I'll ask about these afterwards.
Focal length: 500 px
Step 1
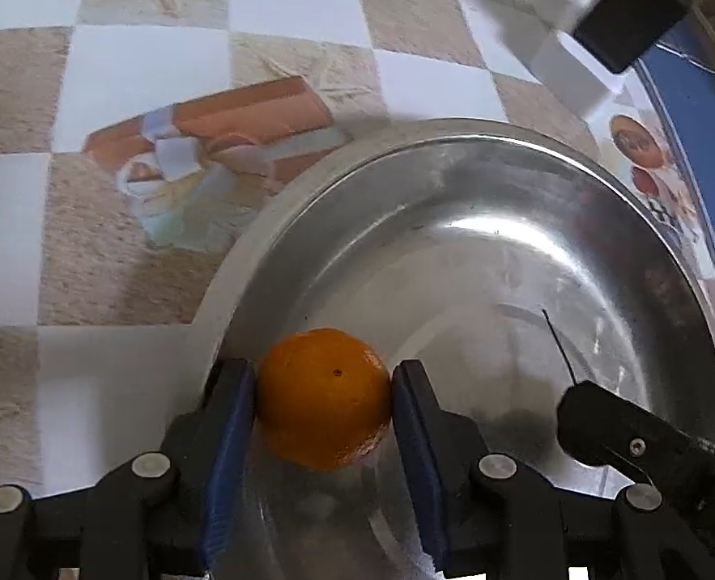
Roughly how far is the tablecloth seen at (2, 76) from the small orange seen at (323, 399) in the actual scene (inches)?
Approx. 6 inches.
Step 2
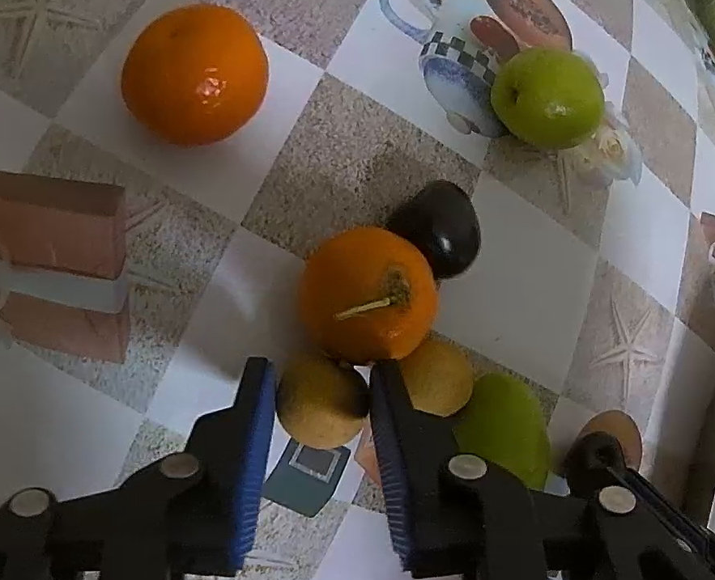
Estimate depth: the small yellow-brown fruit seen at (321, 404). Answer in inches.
Approx. 5 inches.
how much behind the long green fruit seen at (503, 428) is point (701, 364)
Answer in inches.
Approx. 3 inches.
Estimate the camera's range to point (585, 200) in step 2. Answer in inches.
Approx. 8 inches.
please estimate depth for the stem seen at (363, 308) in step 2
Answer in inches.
Approx. 5 inches.
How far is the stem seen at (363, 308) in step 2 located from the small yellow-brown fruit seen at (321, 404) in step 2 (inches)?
Approx. 1 inch.
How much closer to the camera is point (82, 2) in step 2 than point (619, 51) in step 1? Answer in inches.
4 inches.
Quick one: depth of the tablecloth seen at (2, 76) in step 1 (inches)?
Approx. 5 inches.
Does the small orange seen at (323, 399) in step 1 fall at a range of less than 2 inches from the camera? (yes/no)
No.
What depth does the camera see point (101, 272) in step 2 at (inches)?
Approx. 5 inches.
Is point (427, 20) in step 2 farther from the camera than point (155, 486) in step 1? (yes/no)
Yes.
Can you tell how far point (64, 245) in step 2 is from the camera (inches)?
Approx. 5 inches.
